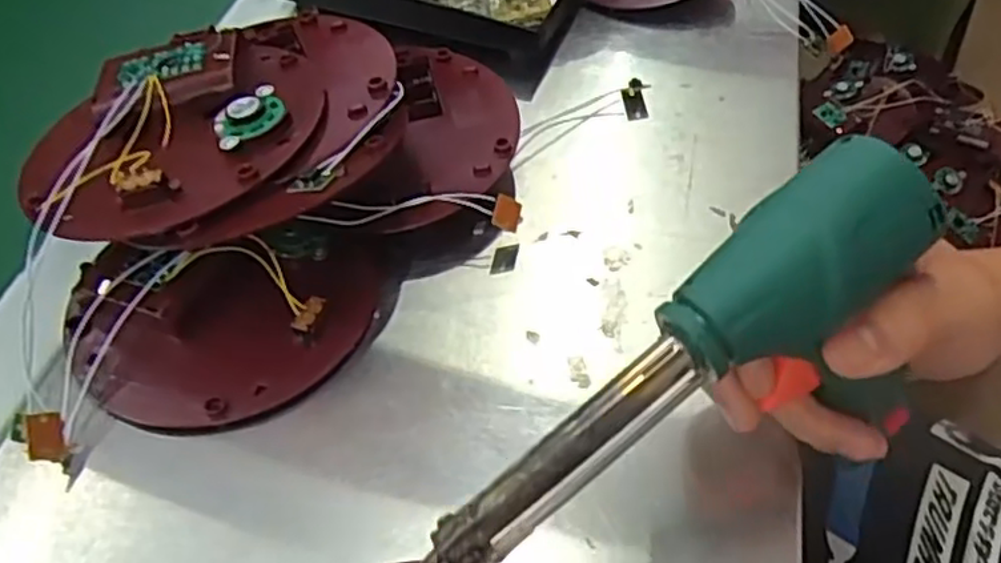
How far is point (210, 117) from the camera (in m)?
0.324
